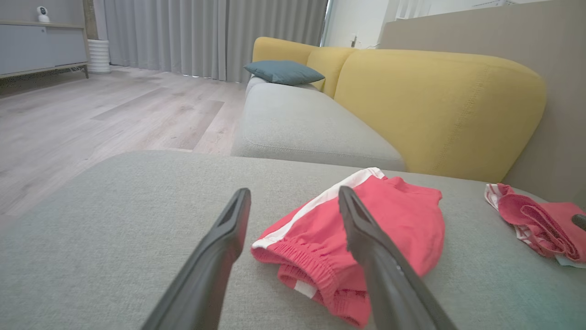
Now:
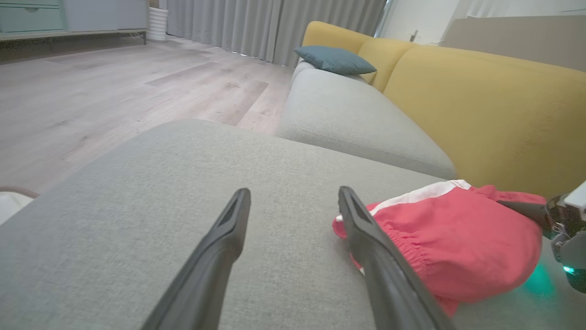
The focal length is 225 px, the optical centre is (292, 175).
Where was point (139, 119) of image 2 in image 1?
[86, 157]
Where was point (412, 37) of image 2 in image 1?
[352, 43]
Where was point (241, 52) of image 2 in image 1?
[193, 74]
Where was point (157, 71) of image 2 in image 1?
[103, 104]
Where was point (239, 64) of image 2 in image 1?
[191, 86]
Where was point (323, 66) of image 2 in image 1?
[273, 79]
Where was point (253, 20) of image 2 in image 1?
[200, 42]
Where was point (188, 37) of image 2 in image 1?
[135, 65]
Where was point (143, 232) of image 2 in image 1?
[78, 277]
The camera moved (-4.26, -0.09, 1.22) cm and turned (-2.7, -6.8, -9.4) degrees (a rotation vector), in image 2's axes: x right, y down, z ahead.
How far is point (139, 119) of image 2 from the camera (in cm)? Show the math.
In image 1: (86, 157)
Lens distortion: too large to triangulate
Estimated depth ≈ 109.5 cm
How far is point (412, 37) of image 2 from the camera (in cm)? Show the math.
In image 1: (352, 43)
Lens distortion: small
With the camera's turn undone = (352, 43) rotated by (2.7, 6.8, 9.4) degrees = (408, 37)
Shift in x = 408 - 412 = -4 px, too small to triangulate
Estimated depth ≈ 201.2 cm
